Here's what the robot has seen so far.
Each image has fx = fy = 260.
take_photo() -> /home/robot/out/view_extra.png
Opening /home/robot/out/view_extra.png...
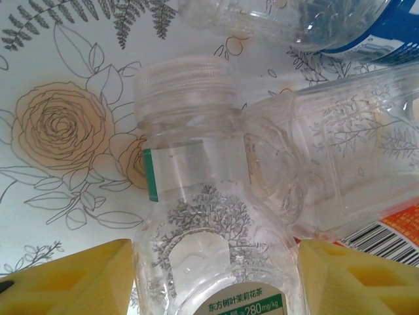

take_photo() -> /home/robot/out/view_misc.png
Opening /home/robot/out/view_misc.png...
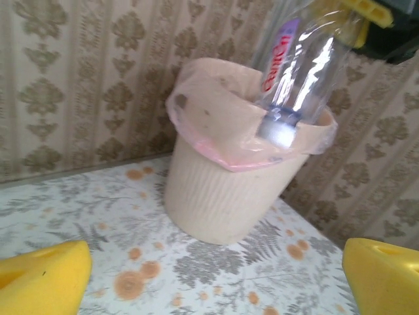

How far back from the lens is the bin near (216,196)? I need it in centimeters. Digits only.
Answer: 43.9
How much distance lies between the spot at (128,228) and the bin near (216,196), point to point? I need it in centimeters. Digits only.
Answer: 18.0
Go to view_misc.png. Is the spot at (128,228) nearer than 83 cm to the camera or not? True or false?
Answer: true
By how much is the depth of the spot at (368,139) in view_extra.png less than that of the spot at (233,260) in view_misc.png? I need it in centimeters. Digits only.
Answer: 33.9
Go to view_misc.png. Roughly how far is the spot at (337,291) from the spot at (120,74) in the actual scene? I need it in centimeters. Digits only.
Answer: 62.9
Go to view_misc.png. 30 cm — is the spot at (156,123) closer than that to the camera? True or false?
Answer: false
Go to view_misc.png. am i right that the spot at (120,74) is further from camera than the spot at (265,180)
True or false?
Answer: true
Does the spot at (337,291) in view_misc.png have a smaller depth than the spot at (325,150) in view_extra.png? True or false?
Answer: false
